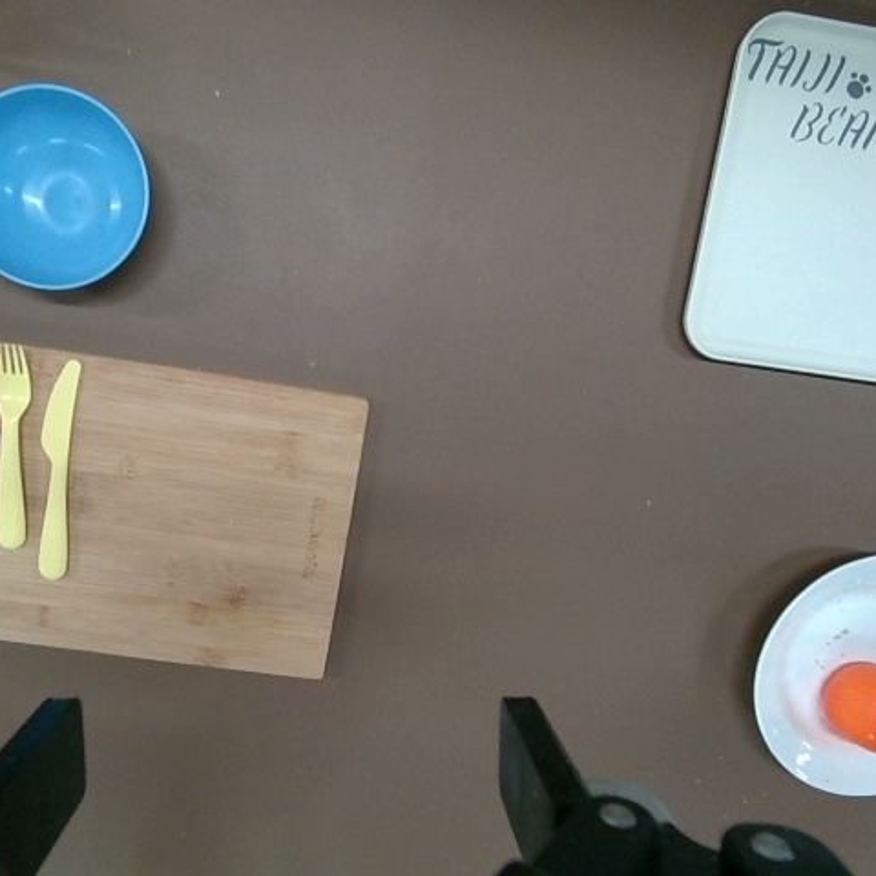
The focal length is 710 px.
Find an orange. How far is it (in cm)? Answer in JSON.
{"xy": [869, 707], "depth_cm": 59.2}
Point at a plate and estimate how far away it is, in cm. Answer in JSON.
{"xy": [814, 665], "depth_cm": 62.8}
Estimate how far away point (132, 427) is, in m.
0.545
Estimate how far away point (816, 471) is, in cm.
60.4
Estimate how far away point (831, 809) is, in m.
0.656
